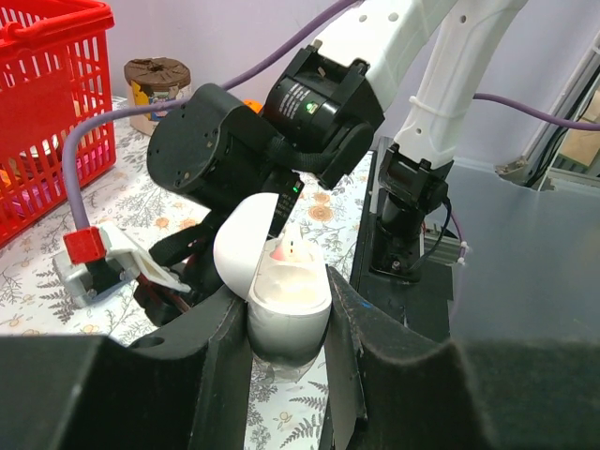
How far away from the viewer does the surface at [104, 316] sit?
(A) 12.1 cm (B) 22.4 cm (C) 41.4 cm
C
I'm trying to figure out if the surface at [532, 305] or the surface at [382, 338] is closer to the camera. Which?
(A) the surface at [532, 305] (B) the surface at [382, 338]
B
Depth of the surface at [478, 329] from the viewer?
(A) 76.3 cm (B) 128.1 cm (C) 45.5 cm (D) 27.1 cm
C
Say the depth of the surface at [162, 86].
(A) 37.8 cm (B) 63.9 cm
B
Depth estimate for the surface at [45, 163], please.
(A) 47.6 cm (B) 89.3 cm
A
